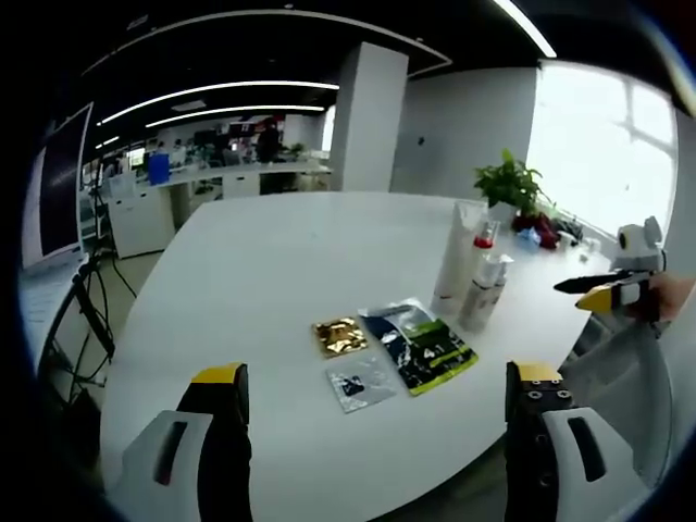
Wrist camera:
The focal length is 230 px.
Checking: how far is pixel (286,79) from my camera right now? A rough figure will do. 3005mm.
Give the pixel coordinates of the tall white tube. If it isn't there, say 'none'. (456,255)
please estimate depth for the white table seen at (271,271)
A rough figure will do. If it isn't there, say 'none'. 423mm.
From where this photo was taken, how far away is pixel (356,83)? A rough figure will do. 2063mm.
